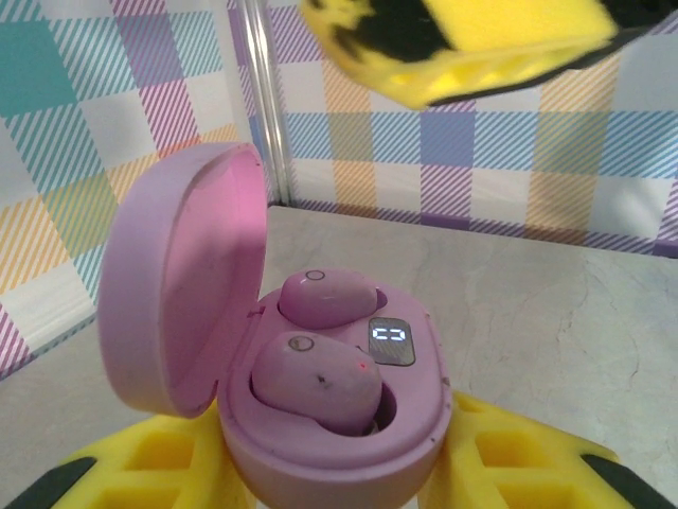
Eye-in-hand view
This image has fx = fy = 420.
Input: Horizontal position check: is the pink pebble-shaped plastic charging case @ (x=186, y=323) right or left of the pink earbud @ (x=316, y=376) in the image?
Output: left
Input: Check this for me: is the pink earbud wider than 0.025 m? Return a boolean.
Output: false
